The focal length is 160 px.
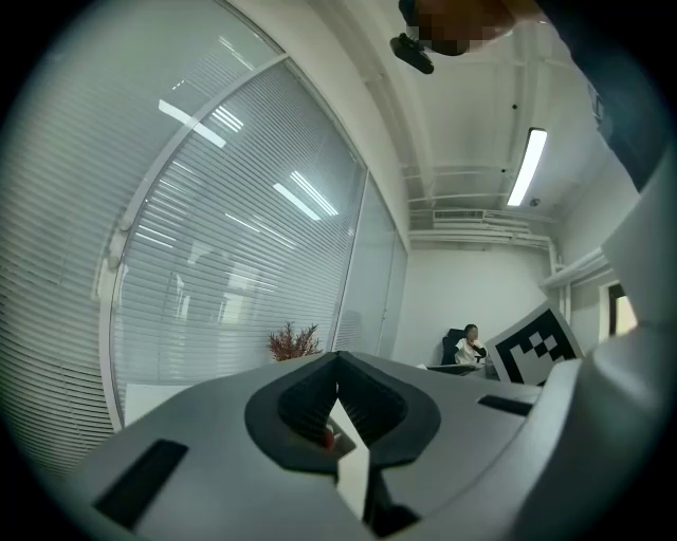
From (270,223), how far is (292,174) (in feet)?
0.915

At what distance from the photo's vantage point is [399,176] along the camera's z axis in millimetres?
2235

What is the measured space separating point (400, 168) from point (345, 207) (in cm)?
204.9

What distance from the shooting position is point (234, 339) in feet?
1.655

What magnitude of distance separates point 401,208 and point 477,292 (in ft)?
6.666

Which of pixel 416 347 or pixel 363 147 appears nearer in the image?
pixel 363 147

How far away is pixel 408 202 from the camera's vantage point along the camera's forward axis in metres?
2.795

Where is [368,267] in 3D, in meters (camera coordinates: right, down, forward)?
(0.265, -0.032, 1.420)

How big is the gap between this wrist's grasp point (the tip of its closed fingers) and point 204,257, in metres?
0.545

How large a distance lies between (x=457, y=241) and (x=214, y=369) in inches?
146.25

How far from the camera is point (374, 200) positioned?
1.510 meters

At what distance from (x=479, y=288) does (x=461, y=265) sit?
0.543 m

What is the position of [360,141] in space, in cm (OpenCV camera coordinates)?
(18.5, -115.3, 117.2)

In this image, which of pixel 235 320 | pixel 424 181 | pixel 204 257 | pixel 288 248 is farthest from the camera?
pixel 424 181

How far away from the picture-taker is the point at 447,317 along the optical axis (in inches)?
94.48

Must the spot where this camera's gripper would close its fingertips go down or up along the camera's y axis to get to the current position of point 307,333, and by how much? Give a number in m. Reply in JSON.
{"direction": "down", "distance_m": 0.188}

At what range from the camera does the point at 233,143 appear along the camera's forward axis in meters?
0.431

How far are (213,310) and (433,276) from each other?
313.2cm

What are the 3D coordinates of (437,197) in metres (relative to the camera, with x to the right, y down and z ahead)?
(1.669, -1.270, 2.325)

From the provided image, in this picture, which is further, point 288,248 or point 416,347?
point 416,347

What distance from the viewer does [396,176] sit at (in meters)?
2.073

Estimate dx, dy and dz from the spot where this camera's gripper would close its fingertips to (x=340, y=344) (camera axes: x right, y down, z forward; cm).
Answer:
(-0.2, 48.1, 98.6)

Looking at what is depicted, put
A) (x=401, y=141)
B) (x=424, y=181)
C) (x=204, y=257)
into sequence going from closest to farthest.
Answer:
(x=204, y=257), (x=401, y=141), (x=424, y=181)

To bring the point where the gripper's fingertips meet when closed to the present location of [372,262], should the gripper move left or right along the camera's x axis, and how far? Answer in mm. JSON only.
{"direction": "right", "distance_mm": 313}

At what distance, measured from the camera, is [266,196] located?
58.5 cm

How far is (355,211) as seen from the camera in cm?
119.5

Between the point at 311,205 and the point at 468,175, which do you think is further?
the point at 468,175
